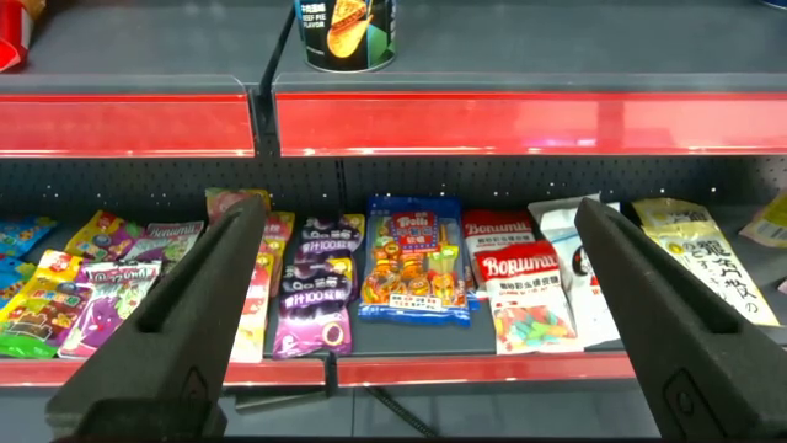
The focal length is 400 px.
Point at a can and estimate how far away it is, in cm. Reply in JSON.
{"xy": [348, 26], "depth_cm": 24.4}
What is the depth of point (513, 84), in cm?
25.2
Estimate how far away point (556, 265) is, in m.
0.608
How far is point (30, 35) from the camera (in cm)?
30.1
